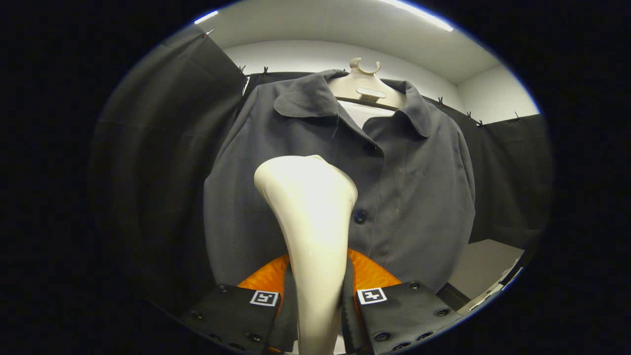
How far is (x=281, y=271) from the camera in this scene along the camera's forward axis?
0.317ft

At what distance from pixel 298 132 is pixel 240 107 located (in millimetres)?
1084

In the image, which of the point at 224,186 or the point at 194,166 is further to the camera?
the point at 194,166

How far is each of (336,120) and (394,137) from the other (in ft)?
0.294

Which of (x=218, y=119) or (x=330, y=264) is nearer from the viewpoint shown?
(x=330, y=264)

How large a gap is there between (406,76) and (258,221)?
2.463m

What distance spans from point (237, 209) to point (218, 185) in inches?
1.77

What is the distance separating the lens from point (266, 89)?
22.5cm

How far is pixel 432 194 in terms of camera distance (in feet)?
0.679

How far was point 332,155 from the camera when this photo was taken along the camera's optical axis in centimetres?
20.1

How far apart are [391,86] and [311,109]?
0.205 meters

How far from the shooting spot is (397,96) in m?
0.241

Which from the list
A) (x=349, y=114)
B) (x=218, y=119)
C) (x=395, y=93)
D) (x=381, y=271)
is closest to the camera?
(x=381, y=271)

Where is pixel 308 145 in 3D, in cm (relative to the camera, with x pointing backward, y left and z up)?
(-20.2, 1.5, 5.6)

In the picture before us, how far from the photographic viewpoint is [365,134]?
0.618 feet

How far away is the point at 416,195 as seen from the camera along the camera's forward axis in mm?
205

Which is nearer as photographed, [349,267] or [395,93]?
[349,267]

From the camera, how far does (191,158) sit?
60.1 centimetres

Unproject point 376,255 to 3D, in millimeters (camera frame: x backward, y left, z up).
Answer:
(-189, -77, -111)

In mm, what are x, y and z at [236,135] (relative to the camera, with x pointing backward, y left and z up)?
(-201, 120, 80)

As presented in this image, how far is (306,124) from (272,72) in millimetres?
1213

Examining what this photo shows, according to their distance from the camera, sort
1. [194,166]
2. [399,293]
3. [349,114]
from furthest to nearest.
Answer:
[194,166]
[349,114]
[399,293]

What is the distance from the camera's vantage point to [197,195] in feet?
2.201
